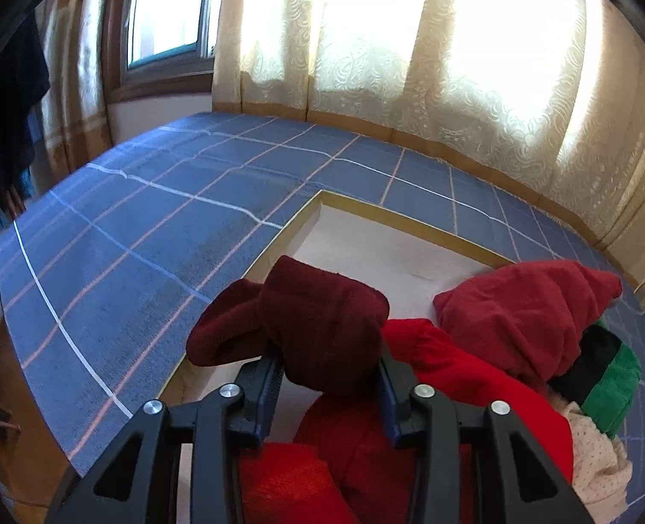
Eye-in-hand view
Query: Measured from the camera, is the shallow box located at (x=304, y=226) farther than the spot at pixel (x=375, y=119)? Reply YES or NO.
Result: NO.
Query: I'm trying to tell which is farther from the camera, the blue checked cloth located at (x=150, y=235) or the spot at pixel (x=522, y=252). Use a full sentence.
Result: Of the blue checked cloth located at (x=150, y=235) and the spot at pixel (x=522, y=252), the camera is farther from the spot at pixel (x=522, y=252).
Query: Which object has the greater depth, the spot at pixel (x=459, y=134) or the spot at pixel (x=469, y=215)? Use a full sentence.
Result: Of the spot at pixel (x=459, y=134) and the spot at pixel (x=469, y=215), the one with the larger depth is the spot at pixel (x=459, y=134).
